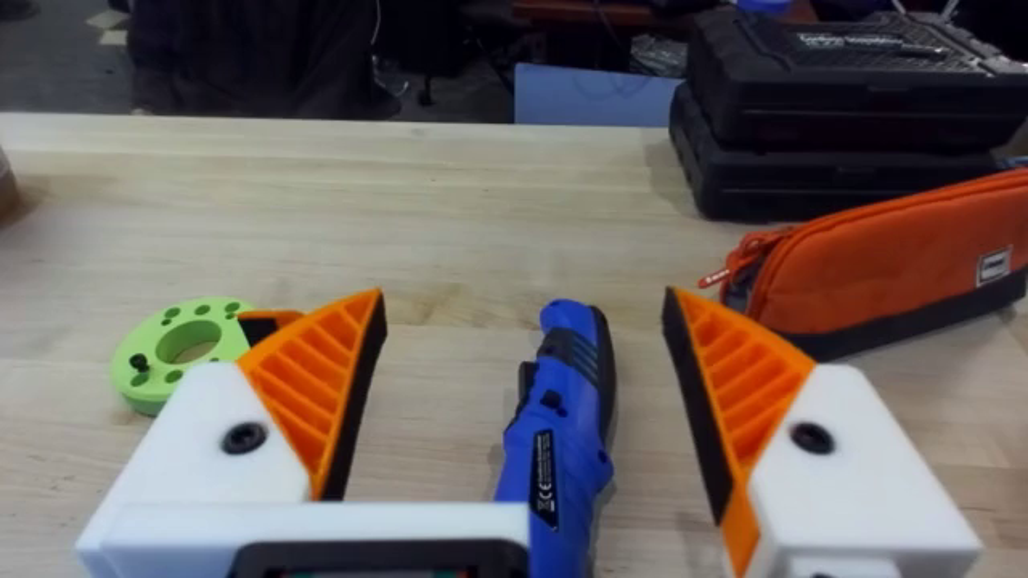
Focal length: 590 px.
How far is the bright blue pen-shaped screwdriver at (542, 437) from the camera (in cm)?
29.8
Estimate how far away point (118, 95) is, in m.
2.61
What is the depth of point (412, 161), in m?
0.58
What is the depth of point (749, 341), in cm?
15.5
